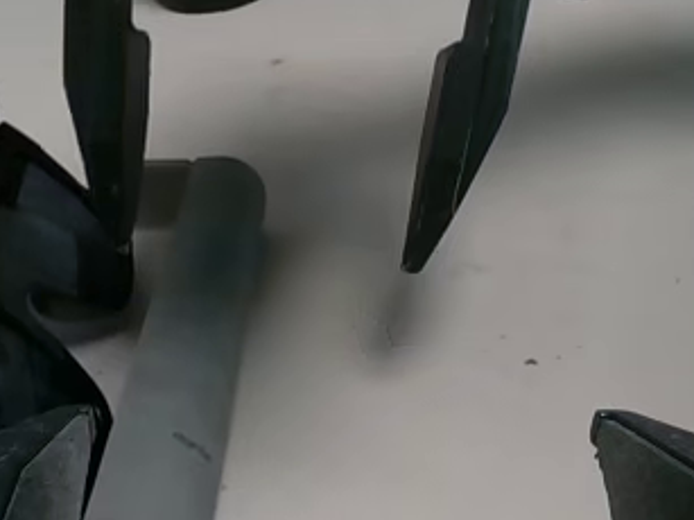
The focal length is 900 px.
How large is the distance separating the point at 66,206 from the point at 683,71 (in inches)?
9.71

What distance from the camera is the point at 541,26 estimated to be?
1.361 feet

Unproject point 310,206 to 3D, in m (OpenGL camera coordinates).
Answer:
(-0.012, 0.017, -0.299)

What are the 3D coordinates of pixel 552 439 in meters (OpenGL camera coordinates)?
(0.048, -0.042, -0.210)

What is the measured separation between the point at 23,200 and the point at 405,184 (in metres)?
0.13

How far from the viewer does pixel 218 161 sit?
274mm

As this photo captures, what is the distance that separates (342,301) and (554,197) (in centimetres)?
8.5

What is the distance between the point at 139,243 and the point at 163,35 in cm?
19.0

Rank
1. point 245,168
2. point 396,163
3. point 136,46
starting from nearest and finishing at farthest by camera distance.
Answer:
1. point 136,46
2. point 245,168
3. point 396,163

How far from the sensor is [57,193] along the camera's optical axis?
0.25 meters

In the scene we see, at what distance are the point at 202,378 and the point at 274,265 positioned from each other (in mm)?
74

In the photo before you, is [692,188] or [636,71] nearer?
[692,188]

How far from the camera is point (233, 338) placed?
22.7cm

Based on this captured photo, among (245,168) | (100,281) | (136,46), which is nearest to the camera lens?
(136,46)

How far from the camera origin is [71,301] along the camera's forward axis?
0.786 feet

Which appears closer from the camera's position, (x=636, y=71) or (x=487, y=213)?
(x=487, y=213)

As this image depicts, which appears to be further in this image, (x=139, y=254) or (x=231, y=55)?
(x=231, y=55)

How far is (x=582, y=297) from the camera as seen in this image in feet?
0.83

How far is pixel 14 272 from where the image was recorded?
0.722 ft

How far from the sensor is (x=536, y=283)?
260 mm

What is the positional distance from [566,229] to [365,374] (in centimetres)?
8.9

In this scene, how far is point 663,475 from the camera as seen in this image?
102 millimetres

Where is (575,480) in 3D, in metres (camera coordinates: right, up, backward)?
(0.050, -0.049, -0.200)
